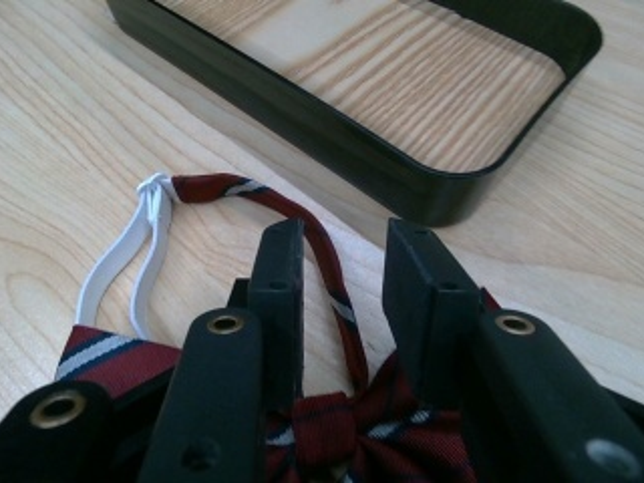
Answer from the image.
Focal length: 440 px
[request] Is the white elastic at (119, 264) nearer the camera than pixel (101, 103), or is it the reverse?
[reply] the white elastic at (119, 264)
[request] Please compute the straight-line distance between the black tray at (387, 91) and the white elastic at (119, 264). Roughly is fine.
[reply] roughly 12cm
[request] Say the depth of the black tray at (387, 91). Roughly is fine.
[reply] roughly 17cm
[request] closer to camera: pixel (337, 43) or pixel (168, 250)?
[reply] pixel (168, 250)
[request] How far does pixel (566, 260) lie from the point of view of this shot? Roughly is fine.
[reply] roughly 14cm
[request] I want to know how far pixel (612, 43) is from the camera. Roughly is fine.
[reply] roughly 20cm
